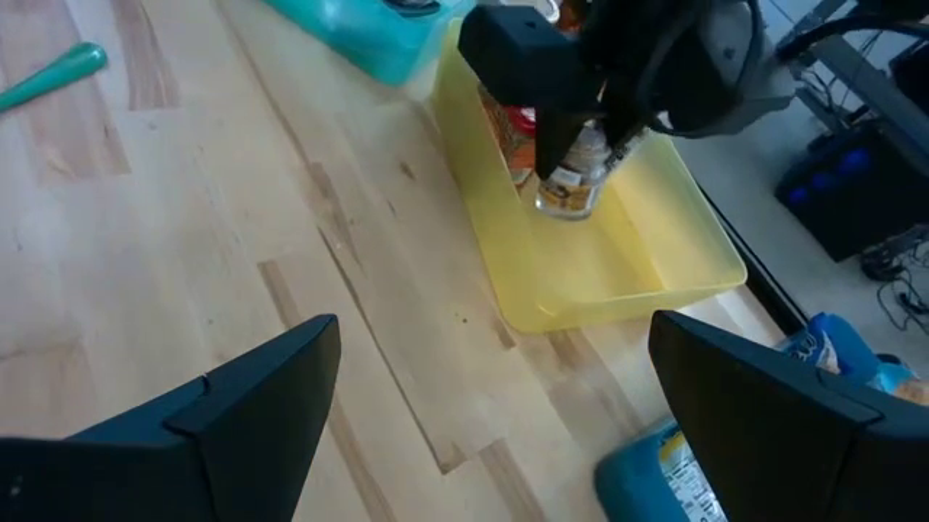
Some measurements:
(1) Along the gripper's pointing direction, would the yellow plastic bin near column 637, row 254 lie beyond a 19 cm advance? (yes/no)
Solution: Yes
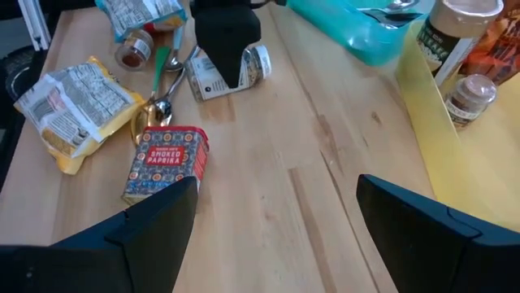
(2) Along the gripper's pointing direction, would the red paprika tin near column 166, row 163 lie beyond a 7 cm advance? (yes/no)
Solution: Yes
